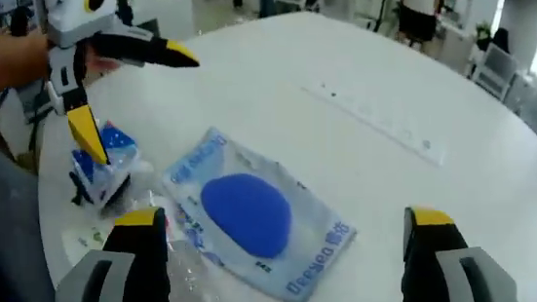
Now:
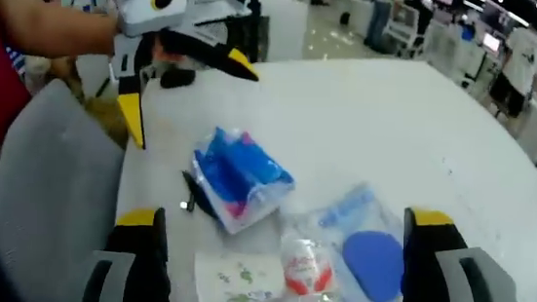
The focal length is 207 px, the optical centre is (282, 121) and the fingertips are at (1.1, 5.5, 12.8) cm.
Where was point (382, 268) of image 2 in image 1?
[255, 216]
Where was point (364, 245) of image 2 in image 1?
[223, 192]
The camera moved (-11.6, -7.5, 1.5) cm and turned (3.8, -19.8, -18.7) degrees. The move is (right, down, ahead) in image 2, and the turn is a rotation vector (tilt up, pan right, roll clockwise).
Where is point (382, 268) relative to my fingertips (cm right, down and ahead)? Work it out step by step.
Same point in image 1: (255, 216)
Lens distortion: too large to triangulate
Depth by eye ≈ 18.2 cm
Right of the camera ≈ 12.1 cm
Down from the camera ≈ 17.9 cm
From the fingertips = (right, down, depth) − fingertips = (12.1, 17.9, 18.2) − (1.1, 5.5, 12.8) = (11.0, 12.4, 5.4) cm
Between the fingers? no
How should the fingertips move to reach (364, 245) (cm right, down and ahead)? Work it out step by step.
Same point in image 1: (223, 192)
Lens distortion: too large to triangulate
Depth by eye ≈ 20.9 cm
Right of the camera ≈ 10.1 cm
Down from the camera ≈ 15.6 cm
From the fingertips = (right, down, depth) − fingertips = (10.1, 15.6, 20.9) − (1.1, 5.5, 12.8) = (9.0, 10.1, 8.1) cm
Between the fingers? no
